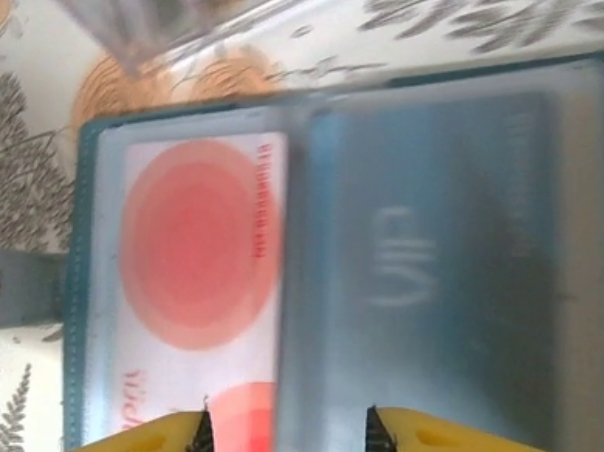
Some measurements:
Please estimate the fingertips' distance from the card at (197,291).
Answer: 6.5 cm.
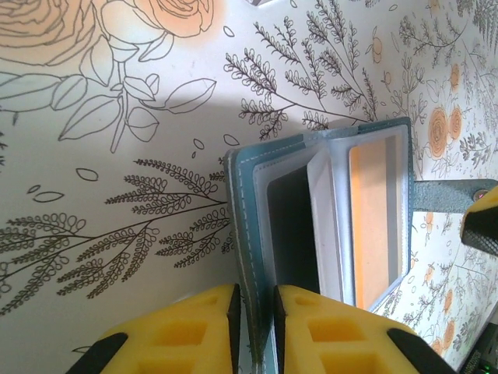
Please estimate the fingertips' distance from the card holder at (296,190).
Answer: 3.7 cm.
